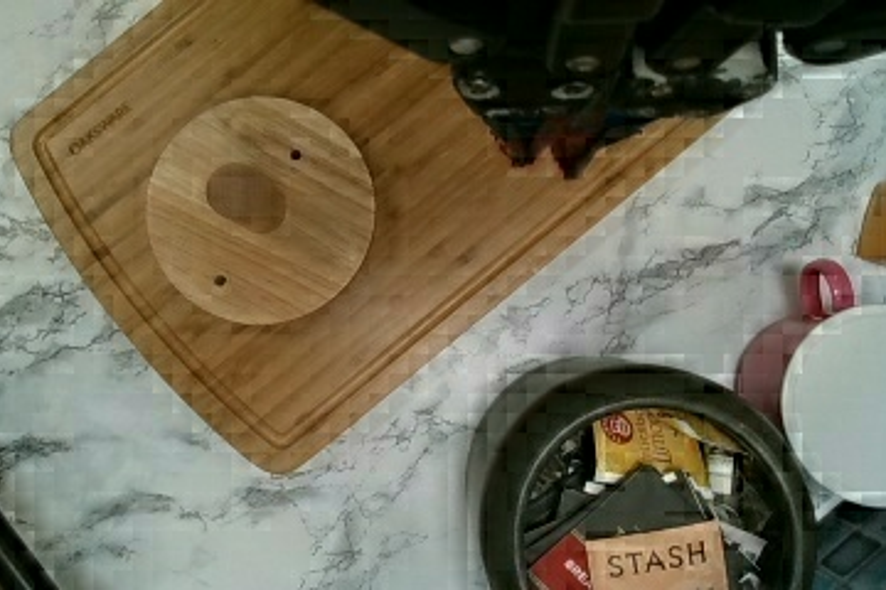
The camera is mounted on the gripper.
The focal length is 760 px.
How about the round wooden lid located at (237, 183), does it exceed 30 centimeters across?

nope

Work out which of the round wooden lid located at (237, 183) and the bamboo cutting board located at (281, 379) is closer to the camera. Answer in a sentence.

Of the two, the round wooden lid located at (237, 183) and the bamboo cutting board located at (281, 379), the one nearest the camera is the round wooden lid.

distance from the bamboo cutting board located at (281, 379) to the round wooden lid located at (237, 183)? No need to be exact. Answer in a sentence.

A straight line from the bamboo cutting board located at (281, 379) to the round wooden lid located at (237, 183) would be 6 inches long.

